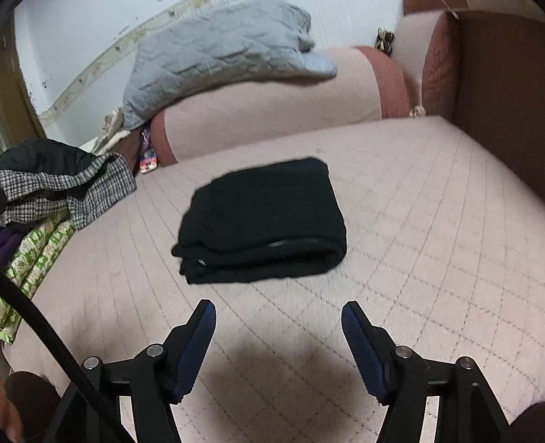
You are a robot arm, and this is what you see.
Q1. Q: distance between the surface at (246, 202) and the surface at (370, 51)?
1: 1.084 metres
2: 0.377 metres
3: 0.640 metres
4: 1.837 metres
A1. 3: 0.640 metres

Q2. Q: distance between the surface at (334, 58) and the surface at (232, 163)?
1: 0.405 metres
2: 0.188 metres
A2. 1: 0.405 metres

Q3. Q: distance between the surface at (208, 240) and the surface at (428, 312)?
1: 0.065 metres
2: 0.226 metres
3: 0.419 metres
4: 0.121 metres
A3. 2: 0.226 metres

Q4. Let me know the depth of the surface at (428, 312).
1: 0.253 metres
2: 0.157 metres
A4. 2: 0.157 metres

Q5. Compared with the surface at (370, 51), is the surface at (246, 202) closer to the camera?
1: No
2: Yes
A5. 2: Yes

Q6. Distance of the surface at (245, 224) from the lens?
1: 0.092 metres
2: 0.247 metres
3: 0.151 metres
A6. 2: 0.247 metres

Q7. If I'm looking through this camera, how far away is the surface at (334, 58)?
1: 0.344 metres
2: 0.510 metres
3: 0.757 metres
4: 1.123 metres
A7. 2: 0.510 metres

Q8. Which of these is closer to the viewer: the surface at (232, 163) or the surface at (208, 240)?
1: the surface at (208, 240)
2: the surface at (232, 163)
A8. 1: the surface at (208, 240)

